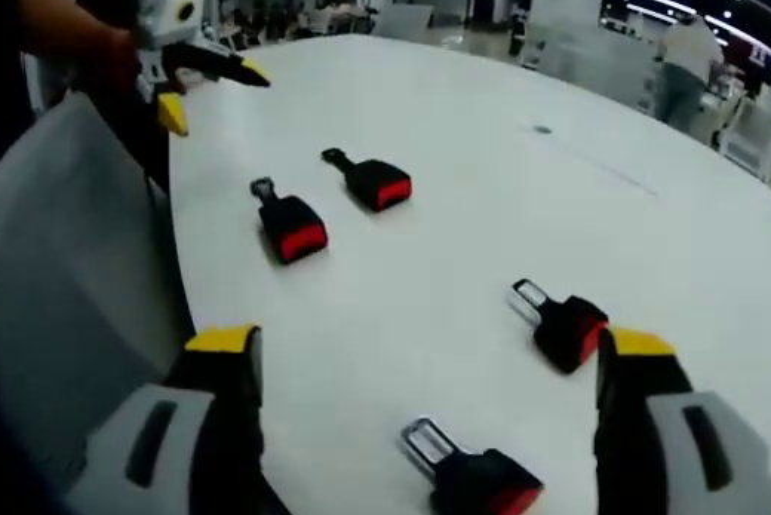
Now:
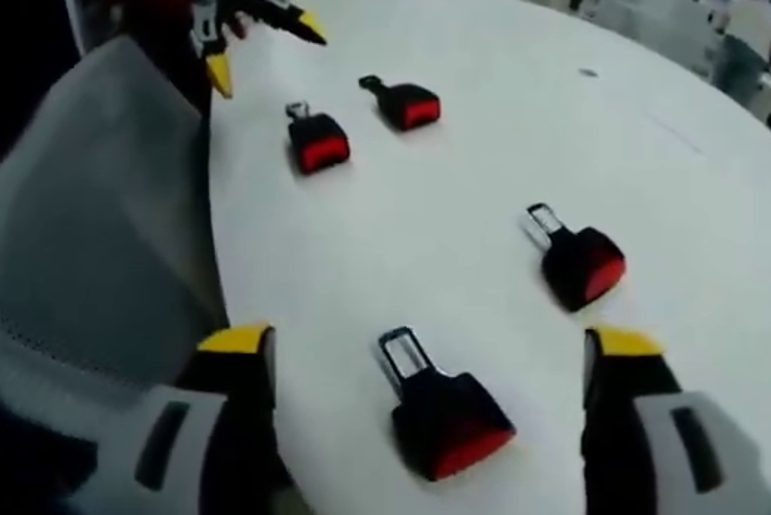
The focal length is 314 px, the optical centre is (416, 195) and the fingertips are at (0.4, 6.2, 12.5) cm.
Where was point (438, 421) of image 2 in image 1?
[480, 498]
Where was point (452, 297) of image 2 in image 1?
[458, 380]
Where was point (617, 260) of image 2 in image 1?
[603, 322]
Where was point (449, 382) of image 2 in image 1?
[478, 459]
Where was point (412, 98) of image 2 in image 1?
[383, 178]
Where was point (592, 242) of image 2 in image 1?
[578, 310]
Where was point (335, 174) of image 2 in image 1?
[315, 263]
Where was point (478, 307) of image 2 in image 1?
[483, 387]
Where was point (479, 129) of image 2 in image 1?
[449, 204]
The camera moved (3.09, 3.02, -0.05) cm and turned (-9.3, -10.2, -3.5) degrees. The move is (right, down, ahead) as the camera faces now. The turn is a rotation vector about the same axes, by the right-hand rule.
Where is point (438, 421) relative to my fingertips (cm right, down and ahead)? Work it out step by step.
Same point in image 1: (480, 498)
Lens distortion: too large to triangulate
Depth by eye ≈ 11.4 cm
Right of the camera ≈ 1.0 cm
Down from the camera ≈ 10.2 cm
Offset = (right, down, depth) - fingertips = (1.0, 10.2, 11.4) - (0.4, 6.2, 12.5) = (0.6, 4.0, -1.1) cm
Between the fingers? no
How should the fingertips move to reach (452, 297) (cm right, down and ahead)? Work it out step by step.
Same point in image 1: (458, 380)
Lens distortion: significant, but it mostly cancels in the depth
With the camera's turn undone = (458, 380) rotated by (9.3, 10.2, 3.5) degrees = (502, 326)
Parallax in x = 502 - 452 = 50 px
Pixels from centre = 502 - 416 = 86 px
Depth = (focal length · move right - pixels from centre · move ahead) / parallax = (314 · 3.09 - 86 · (-0.05)) / 50 = (970.26 - (-4.3)) / 50 = 974.56 / 50 = 19.5 cm
Right of the camera ≈ 2.4 cm
Down from the camera ≈ 6.6 cm
Offset = (right, down, depth) - fingertips = (2.4, 6.6, 19.5) - (0.4, 6.2, 12.5) = (2.0, 0.4, 7.0) cm
Between the fingers? no
